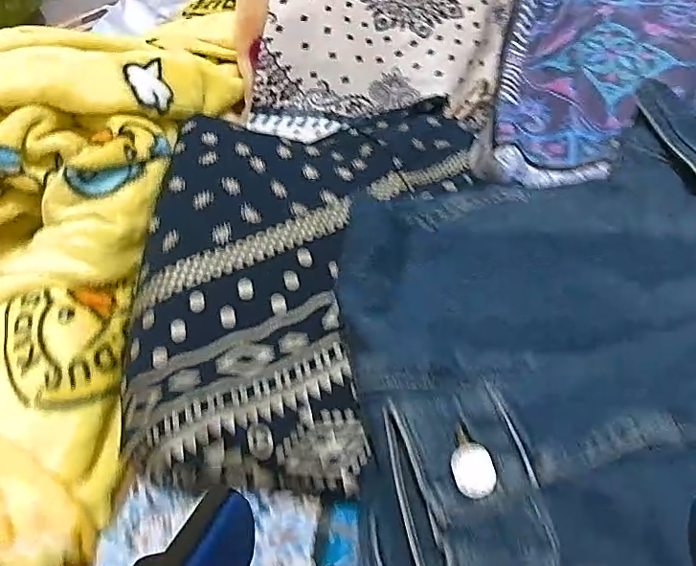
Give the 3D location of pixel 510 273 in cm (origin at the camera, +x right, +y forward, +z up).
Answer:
(7.8, 27.4, 0.5)

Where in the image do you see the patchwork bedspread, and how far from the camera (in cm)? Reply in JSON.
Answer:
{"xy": [624, 32], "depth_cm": 44.4}

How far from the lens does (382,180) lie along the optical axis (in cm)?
36.7

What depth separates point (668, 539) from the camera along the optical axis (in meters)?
0.184

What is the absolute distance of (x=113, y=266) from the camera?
1.047 feet

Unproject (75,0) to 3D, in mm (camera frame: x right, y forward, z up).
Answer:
(-780, 1356, 768)

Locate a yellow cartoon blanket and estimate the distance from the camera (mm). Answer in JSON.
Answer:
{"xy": [20, 293], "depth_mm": 306}

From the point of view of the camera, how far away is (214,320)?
28.8 cm

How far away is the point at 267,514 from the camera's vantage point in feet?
0.878

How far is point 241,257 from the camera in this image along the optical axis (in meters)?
0.312

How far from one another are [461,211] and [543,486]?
151mm

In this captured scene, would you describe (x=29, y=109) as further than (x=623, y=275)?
Yes

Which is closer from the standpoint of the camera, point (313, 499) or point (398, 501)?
point (398, 501)

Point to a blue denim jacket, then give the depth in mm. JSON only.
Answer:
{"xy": [661, 328], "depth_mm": 243}

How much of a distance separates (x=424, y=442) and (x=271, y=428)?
75 mm

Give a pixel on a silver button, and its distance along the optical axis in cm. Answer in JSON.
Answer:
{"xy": [471, 468], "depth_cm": 21.5}

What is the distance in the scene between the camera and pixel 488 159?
1.276 ft

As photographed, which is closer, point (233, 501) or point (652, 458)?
point (233, 501)

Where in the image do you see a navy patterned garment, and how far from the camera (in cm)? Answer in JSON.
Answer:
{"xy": [250, 293], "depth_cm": 30.1}

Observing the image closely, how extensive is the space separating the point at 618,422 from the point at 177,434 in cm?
19.4

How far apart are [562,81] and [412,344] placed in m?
0.296

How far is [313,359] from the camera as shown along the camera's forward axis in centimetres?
28.7
